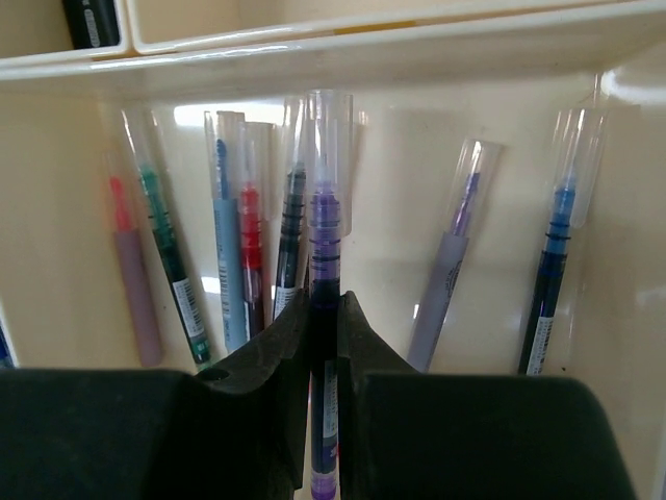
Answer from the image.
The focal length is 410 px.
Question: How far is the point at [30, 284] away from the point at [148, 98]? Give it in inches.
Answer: ~3.6 in.

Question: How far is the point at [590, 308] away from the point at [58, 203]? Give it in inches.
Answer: ~8.8 in.

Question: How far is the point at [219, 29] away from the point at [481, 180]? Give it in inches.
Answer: ~4.7 in.

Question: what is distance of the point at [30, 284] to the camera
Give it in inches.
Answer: ~6.2 in.

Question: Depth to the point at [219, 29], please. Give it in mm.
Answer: ~156 mm.

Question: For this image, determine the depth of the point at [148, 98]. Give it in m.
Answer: ~0.179 m.

